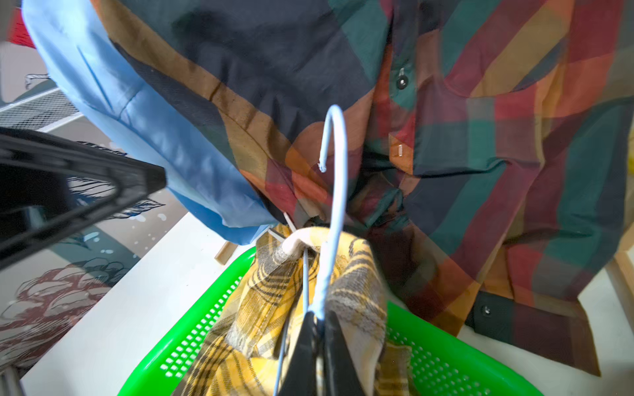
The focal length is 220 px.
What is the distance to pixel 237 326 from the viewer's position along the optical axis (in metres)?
0.205

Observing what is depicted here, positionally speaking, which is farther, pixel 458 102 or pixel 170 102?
pixel 458 102

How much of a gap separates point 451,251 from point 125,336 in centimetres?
58.5

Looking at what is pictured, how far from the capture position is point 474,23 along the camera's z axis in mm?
225

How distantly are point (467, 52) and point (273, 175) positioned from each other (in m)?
0.240

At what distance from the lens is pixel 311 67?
19.5 centimetres

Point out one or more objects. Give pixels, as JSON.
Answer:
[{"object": "pale blue wire hanger", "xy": [337, 172]}]

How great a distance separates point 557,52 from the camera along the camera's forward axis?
0.215 metres

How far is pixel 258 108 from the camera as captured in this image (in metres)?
0.215

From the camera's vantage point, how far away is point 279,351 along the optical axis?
0.644 ft

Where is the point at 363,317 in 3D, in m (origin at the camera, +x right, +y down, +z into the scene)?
(0.020, 0.050, 0.097)

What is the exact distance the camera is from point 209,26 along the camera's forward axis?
0.544 ft

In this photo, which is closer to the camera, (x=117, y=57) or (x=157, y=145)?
(x=117, y=57)

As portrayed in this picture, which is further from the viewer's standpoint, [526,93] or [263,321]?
[526,93]

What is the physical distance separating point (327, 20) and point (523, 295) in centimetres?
34.9

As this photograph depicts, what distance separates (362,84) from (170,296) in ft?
1.704

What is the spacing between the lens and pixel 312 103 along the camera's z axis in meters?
0.220

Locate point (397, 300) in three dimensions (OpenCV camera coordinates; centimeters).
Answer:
(11.3, 13.9, 31.6)
